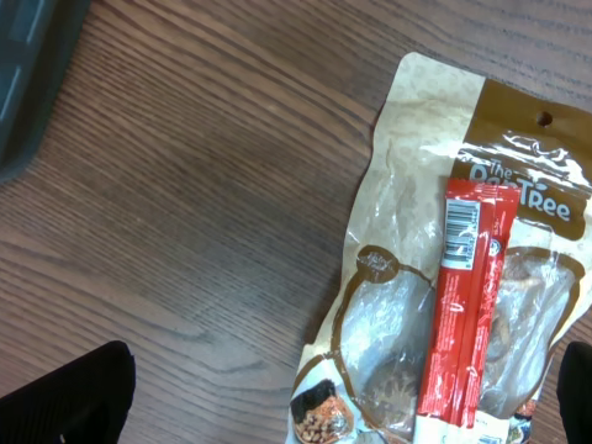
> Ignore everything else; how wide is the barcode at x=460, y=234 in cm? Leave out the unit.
1.4
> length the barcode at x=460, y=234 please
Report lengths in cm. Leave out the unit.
3.2
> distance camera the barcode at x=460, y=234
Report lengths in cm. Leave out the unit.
18.9
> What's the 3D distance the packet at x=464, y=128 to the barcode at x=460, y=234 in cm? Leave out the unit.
5.3
